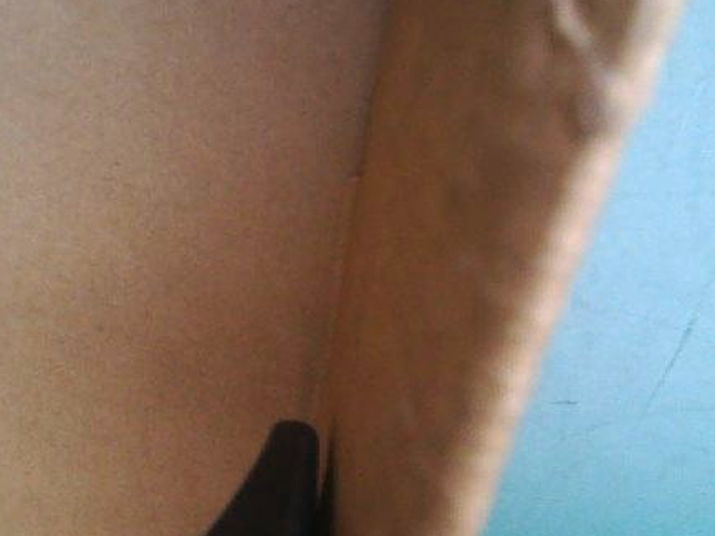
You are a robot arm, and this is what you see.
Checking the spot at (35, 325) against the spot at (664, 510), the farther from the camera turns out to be the spot at (664, 510).
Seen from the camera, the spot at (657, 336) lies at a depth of 22.6 cm.
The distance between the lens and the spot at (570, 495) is 22.9 cm.
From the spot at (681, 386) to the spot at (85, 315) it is 15.9 cm.
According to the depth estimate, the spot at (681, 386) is 22.8 cm from the camera.
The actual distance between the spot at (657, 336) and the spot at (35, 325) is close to 16.3 cm.
